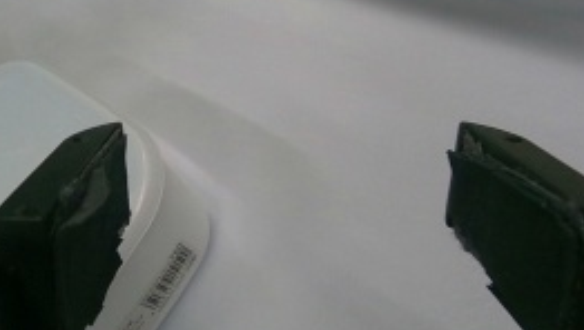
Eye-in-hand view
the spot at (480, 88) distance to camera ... 209mm.
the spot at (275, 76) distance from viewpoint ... 240mm.
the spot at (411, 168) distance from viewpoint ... 203mm.
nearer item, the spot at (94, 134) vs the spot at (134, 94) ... The spot at (94, 134).
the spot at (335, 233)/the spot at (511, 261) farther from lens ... The spot at (335, 233).
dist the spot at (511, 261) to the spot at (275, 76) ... 171mm.
